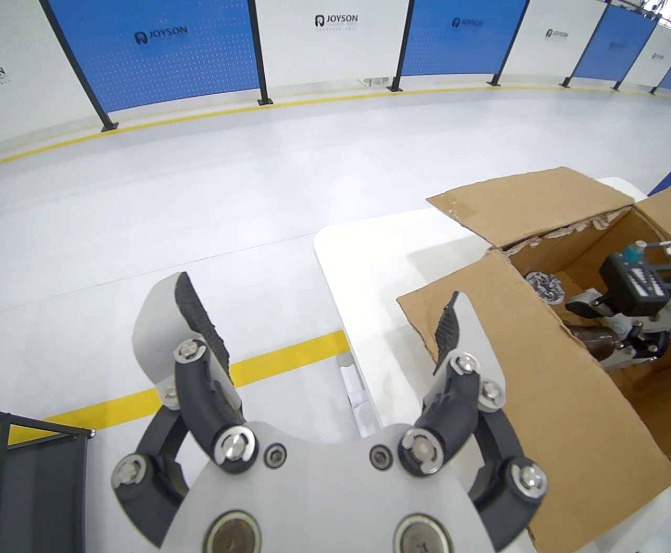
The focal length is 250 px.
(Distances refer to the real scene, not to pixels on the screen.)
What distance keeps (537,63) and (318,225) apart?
409.4 cm

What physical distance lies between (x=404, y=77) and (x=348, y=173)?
1819mm

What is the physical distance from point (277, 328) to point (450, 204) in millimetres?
905

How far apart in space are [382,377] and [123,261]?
4.828 ft

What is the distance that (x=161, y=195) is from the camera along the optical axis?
156.0cm

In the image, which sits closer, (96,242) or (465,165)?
(96,242)

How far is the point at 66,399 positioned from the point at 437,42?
3.94 meters

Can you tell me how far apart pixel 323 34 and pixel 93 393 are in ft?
9.88

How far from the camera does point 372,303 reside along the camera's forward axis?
15.63 inches

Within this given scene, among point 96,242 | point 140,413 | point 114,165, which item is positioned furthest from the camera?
point 114,165

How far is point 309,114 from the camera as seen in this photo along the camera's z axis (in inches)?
88.60

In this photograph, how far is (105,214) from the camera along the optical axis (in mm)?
1448

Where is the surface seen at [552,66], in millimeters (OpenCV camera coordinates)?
(3111, -2956, 3058)

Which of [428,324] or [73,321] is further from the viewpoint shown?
[73,321]

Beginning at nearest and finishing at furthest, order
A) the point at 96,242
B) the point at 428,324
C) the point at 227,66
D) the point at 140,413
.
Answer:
the point at 428,324 < the point at 140,413 < the point at 96,242 < the point at 227,66

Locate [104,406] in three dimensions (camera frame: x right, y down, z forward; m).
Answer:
(-0.823, 0.463, 0.880)

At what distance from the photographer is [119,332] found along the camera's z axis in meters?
1.04

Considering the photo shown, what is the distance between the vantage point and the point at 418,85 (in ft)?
8.90

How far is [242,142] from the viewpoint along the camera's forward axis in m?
1.95

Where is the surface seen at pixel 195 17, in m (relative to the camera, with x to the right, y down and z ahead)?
(-1.001, -2.035, 1.751)

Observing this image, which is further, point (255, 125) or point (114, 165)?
point (255, 125)

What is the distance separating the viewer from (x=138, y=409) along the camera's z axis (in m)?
0.88

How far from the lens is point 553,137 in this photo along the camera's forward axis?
2278 mm
